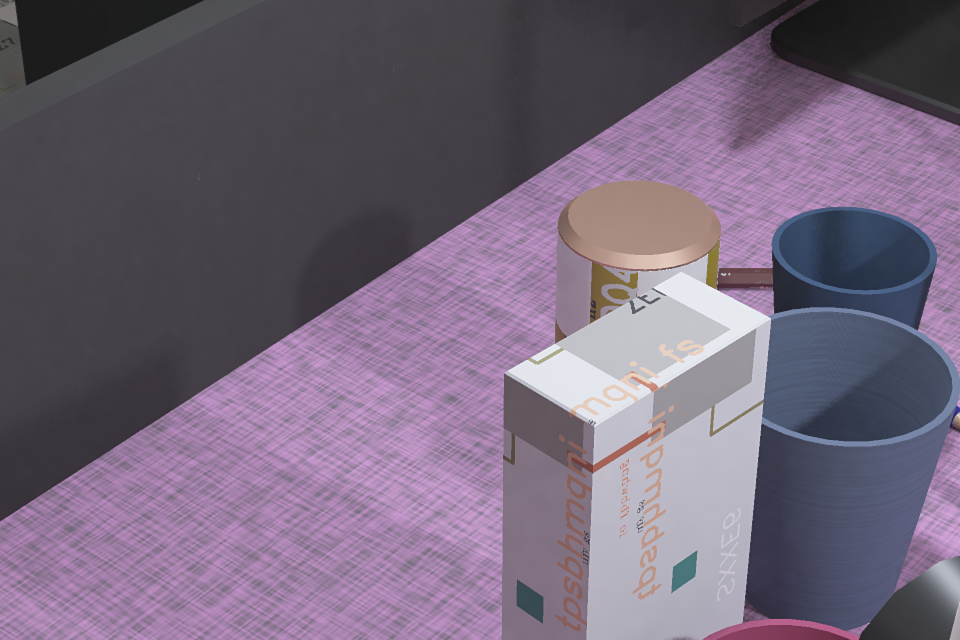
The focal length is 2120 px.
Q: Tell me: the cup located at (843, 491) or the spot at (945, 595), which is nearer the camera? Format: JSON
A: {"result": "spot at (945, 595)"}
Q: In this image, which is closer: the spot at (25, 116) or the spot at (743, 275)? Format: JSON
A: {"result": "spot at (25, 116)"}
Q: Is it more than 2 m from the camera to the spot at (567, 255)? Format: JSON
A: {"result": false}
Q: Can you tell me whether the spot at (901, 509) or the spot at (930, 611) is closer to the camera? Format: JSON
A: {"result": "spot at (930, 611)"}
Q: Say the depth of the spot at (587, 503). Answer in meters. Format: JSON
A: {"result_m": 0.671}
